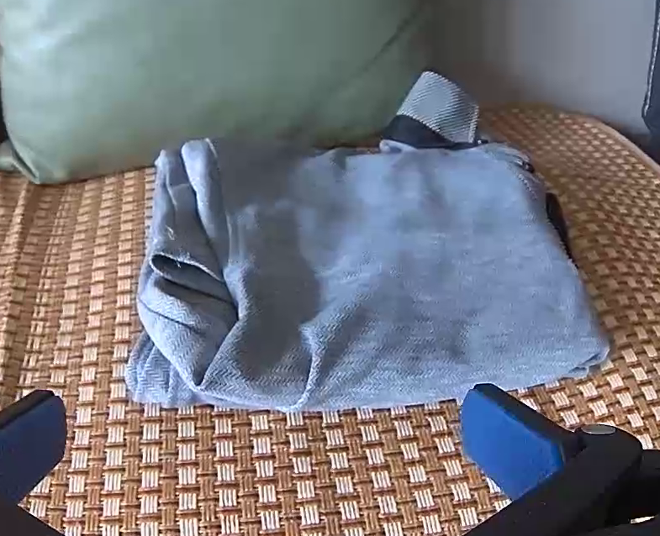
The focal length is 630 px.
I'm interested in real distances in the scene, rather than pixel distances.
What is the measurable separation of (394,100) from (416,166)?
0.084 meters

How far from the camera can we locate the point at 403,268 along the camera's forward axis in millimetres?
356

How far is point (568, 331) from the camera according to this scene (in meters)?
0.331

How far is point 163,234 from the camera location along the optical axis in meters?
0.338

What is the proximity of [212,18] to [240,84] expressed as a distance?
55mm

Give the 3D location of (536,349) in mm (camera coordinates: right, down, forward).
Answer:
(112, 45, 326)

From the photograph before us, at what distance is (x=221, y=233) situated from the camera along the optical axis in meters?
0.352

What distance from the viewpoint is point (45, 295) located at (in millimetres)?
386

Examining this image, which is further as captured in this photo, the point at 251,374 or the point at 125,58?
the point at 125,58

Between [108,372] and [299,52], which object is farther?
[299,52]

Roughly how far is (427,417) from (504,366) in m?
0.048

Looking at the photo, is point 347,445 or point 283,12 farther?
point 283,12

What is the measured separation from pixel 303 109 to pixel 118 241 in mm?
174

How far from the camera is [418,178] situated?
42.3cm

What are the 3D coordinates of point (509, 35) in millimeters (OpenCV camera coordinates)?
(189, -233, 597)

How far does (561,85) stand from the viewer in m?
0.634

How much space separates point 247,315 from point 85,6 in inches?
11.12

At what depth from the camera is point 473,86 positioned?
62.4cm

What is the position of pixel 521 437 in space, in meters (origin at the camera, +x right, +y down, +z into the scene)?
(0.036, 0.031, 0.110)

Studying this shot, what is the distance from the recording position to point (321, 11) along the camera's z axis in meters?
0.444

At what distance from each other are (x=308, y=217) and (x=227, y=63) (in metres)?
0.151
